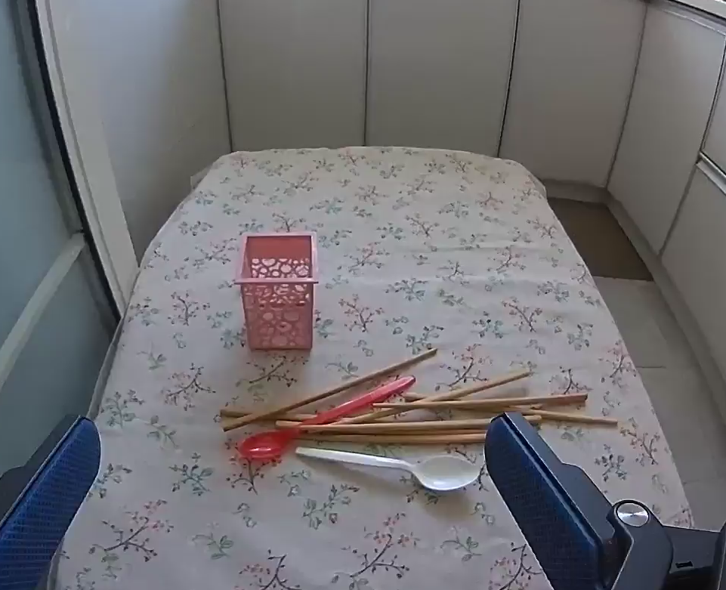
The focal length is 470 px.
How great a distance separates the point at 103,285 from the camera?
46.2 centimetres

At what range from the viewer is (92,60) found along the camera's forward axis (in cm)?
54.8

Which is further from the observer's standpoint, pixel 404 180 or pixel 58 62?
pixel 404 180

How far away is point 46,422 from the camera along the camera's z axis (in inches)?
13.95

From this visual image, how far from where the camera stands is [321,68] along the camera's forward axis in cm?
117.1

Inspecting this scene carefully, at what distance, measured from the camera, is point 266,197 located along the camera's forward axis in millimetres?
727

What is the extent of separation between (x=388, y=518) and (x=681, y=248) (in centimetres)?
106.3

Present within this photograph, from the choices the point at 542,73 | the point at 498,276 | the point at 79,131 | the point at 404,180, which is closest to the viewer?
the point at 79,131

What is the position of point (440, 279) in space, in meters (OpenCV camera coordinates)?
(0.100, -0.019, 0.600)

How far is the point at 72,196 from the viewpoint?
0.38 meters

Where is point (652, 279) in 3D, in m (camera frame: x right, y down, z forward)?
(0.855, -0.039, 1.177)

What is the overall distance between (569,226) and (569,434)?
1054mm

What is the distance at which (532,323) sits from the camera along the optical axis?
550 millimetres

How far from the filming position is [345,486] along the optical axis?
0.38m

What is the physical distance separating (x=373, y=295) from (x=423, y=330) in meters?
0.08

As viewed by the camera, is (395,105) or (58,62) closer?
(58,62)

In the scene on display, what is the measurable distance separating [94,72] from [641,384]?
866 mm

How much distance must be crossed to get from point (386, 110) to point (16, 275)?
112.3 cm

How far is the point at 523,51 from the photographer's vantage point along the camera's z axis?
111.5cm

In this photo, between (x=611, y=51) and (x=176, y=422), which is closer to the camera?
(x=176, y=422)

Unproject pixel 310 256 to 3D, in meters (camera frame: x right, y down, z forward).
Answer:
(-0.051, -0.038, 0.454)

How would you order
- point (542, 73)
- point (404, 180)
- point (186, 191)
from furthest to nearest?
point (542, 73), point (186, 191), point (404, 180)

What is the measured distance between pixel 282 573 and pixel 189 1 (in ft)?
3.64
